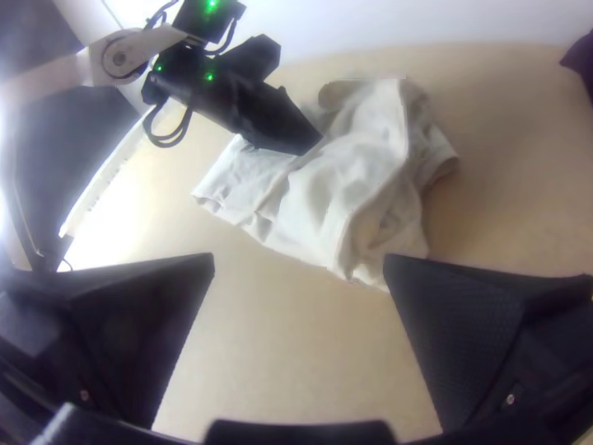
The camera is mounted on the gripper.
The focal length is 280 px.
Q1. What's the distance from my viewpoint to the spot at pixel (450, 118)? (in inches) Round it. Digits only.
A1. 10

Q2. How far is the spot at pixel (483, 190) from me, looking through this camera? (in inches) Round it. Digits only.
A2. 8

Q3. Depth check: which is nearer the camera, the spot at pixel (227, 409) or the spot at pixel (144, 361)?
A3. spot at pixel (144, 361)

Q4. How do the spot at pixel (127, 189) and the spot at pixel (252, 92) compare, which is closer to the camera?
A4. spot at pixel (252, 92)

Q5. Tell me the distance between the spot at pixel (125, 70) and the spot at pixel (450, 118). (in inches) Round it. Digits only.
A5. 13

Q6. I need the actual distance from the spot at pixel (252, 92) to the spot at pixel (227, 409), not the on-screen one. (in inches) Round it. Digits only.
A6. 11

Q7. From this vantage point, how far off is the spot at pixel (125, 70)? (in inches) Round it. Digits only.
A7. 7

